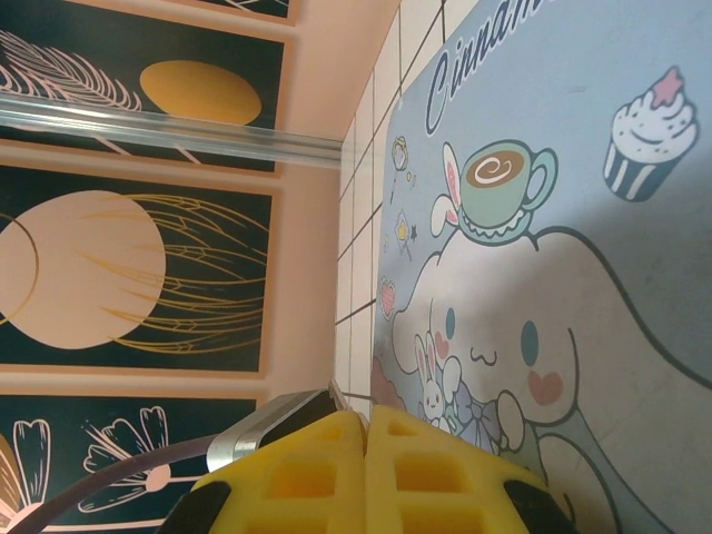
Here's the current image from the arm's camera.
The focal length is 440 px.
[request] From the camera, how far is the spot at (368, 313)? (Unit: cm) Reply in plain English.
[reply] I'd say 48 centimetres.
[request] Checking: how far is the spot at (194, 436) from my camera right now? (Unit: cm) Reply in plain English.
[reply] About 67 centimetres from the camera.
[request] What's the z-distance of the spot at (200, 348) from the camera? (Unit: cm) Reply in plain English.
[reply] Maybe 70 centimetres.
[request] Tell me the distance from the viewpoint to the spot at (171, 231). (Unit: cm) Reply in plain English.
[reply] I'd estimate 73 centimetres.
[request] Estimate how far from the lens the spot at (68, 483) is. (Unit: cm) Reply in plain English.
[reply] 62 centimetres from the camera.
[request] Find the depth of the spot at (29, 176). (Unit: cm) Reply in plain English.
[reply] About 70 centimetres from the camera.
